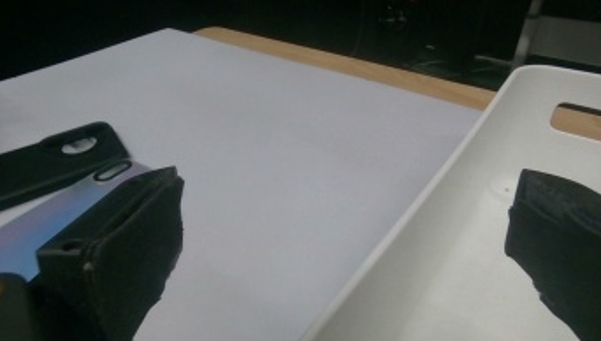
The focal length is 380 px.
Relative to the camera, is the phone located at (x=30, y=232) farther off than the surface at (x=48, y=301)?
Yes
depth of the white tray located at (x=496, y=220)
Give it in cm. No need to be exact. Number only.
27
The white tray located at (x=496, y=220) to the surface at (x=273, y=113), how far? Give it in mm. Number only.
238
